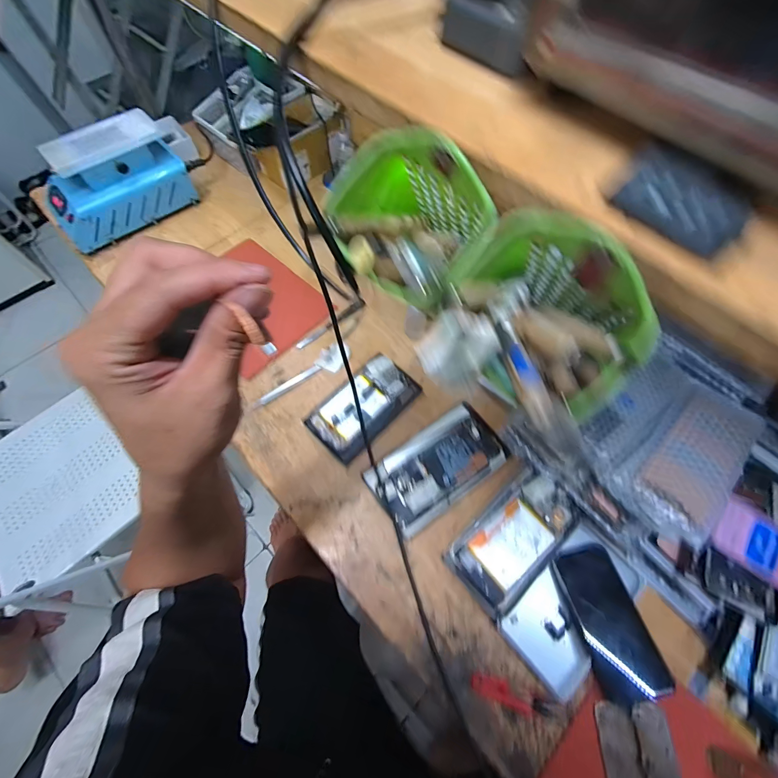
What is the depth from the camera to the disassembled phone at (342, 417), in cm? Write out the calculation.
Edges: (323, 445), (401, 369)
True size parallel to the image plane ~ 17.2 cm
Apparent size = sqrt((401 - 323)**2 + (445 - 369)**2) = 109 px
Focal length ~ 360 px
Depth = focal length * true size / apparent size = 360 * 17.2 / 109 = 56.8 cm
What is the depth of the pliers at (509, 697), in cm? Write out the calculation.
Edges: (471, 677), (557, 716)
True size parallel to the image plane ~ 10.8 cm
Apparent size = sqrt((557 - 471)**2 + (716 - 677)**2) = 94 px
Depth = focal length * true size / apparent size = 360 * 10.8 / 94 = 41.4 cm
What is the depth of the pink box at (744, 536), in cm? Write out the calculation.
Edges: (711, 536), (777, 580)
True size parallel to the image plane ~ 9.5 cm
Apparent size = sqrt((777 - 711)**2 + (580 - 536)**2) = 79 px
Depth = focal length * true size / apparent size = 360 * 9.5 / 79 = 43.3 cm
